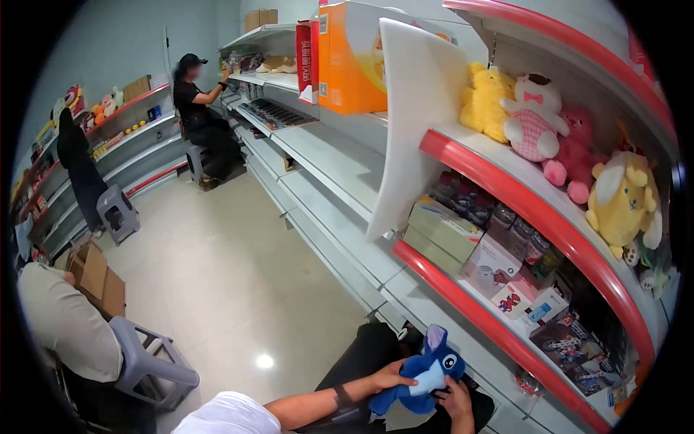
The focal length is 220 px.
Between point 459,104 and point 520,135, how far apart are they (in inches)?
6.62

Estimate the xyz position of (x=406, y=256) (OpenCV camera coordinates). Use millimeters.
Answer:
(167, 115, 605)

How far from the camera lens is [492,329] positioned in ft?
1.405

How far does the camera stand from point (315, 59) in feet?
1.428

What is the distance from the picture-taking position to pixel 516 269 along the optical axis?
0.381 metres

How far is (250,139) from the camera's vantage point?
5.612 feet

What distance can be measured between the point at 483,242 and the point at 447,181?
0.182m

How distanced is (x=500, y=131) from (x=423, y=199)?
258mm

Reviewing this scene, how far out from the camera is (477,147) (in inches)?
13.39

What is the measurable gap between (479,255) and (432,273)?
5.62 inches

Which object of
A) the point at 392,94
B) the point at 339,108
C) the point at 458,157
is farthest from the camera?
the point at 339,108

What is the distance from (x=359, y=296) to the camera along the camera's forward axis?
3.572 ft

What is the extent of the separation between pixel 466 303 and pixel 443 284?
3.35 inches

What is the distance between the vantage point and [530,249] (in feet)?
1.338

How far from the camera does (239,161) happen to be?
202.9 centimetres

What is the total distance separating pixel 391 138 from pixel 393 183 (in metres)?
0.103

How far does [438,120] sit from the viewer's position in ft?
1.346

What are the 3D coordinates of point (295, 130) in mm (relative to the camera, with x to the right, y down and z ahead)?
(-278, -454, 1098)

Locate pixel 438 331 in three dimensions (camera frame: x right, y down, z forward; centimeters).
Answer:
(24.4, 30.7, 50.1)

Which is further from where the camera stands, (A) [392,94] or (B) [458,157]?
(B) [458,157]

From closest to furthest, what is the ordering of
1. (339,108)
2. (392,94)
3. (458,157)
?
(392,94) → (458,157) → (339,108)

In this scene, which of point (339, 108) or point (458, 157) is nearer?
point (458, 157)
